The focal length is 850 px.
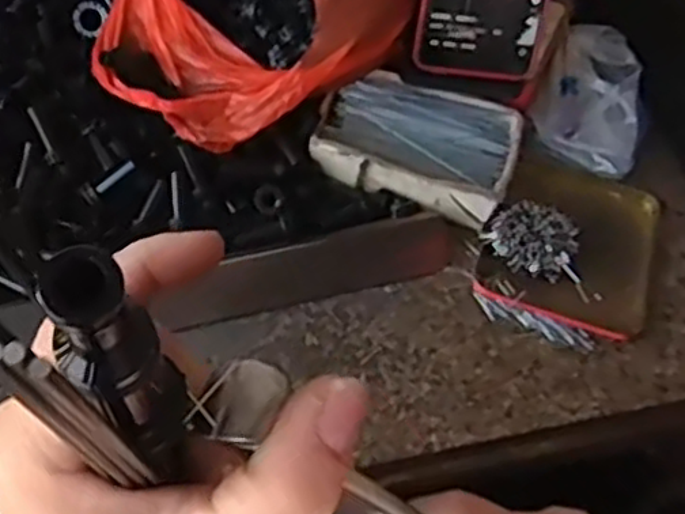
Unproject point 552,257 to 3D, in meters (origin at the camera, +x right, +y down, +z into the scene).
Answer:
(0.126, 0.001, 0.572)

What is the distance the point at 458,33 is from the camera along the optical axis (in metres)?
0.581

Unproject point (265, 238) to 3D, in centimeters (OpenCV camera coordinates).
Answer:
(-5.1, -1.2, 53.2)

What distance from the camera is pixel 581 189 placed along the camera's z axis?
0.625 m

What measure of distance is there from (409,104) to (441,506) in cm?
38.9

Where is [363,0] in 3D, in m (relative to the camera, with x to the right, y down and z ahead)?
(0.008, -0.158, 0.542)

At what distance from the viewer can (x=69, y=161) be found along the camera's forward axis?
1.710 ft

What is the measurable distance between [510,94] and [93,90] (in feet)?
0.927

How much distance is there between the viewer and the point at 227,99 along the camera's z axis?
546mm

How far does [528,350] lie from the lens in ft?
1.781

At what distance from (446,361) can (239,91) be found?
0.211 m

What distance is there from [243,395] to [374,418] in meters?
0.322

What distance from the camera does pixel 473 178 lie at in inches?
23.29

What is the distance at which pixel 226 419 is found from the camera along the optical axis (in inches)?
7.22

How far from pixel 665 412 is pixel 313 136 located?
271 mm

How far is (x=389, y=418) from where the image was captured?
0.499 metres

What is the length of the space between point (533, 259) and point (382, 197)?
0.101 metres

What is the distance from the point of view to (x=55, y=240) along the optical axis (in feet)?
1.668
